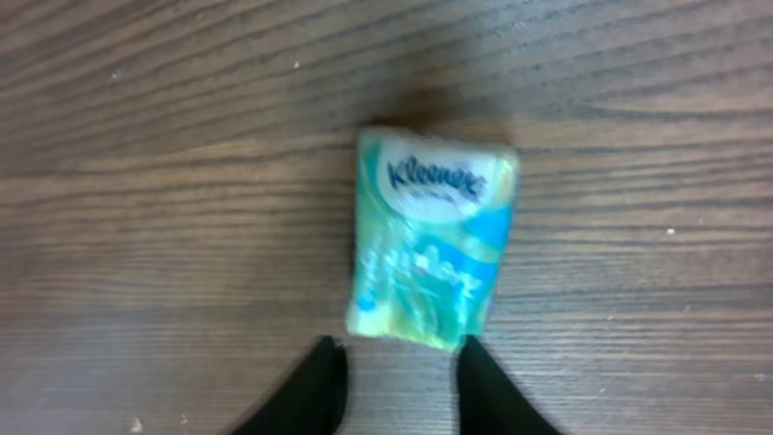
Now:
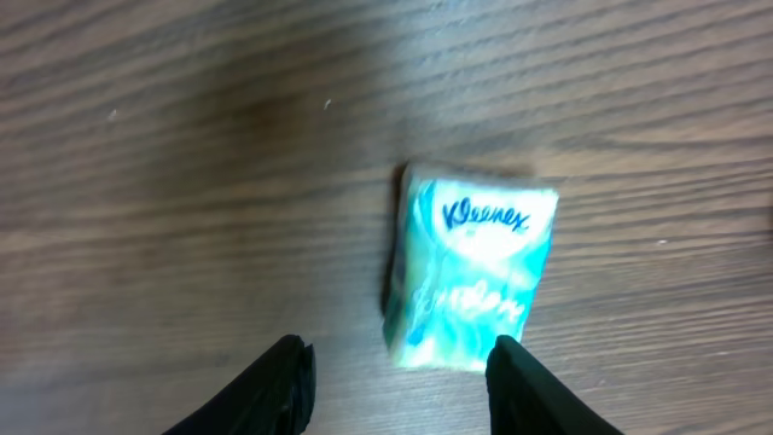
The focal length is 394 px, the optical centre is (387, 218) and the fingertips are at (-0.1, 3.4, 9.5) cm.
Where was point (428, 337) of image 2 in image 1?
[381, 305]
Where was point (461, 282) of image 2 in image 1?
[411, 247]
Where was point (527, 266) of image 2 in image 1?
[482, 235]
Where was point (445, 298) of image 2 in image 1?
[395, 263]
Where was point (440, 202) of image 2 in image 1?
[385, 160]
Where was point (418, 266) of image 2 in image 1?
[365, 227]
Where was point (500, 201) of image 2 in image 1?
[448, 161]
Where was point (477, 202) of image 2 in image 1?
[423, 161]
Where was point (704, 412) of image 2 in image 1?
out of view
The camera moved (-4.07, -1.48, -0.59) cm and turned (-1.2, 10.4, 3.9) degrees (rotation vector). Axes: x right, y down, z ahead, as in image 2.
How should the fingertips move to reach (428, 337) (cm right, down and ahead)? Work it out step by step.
In image 1: (381, 305)
Lens distortion: small
Without the rotation = (381, 305) rotated by (1.2, -10.4, -3.9) degrees = (315, 301)
Disparity in x = 315 - 428 = -113 px
Pixels from centre = 315 - 387 = -72 px
Depth = (focal length * move right - pixels from centre * move ahead) / disparity = (394 * (-4.07) - (-72) * (-0.59)) / (-113) = (-1603.58 - 42.48) / (-113) = -1646.06 / (-113) = 14.6 cm
Right of the camera = (x - centre x) * depth / focal length = (428 - 387) * 14.6 / 394 = 1.5 cm
Down from the camera = (y - centre y) * depth / focal length = (337 - 218) * 14.6 / 394 = 4.4 cm
From the fingertips = (right, down, depth) - fingertips = (1.5, 4.4, 14.6) - (-0.1, 3.4, 9.5) = (1.6, 1.0, 5.1) cm
If I closed now, would that point be between the fingertips? no
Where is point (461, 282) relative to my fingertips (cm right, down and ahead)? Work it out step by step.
In image 1: (411, 247)
Lens distortion: small
Without the rotation = (411, 247) rotated by (1.2, -10.4, -3.9) degrees = (341, 240)
Disparity in x = 341 - 461 = -120 px
Pixels from centre = 341 - 387 = -46 px
Depth = (focal length * move right - pixels from centre * move ahead) / disparity = (394 * (-4.07) - (-46) * (-0.59)) / (-120) = (-1603.58 - 27.14) / (-120) = -1630.72 / (-120) = 13.6 cm
Right of the camera = (x - centre x) * depth / focal length = (461 - 387) * 13.6 / 394 = 2.6 cm
Down from the camera = (y - centre y) * depth / focal length = (282 - 218) * 13.6 / 394 = 2.2 cm
From the fingertips = (right, down, depth) - fingertips = (2.6, 2.2, 13.6) - (-0.1, 3.4, 9.5) = (2.7, -1.2, 4.1) cm
If I closed now, would that point be between the fingertips? no
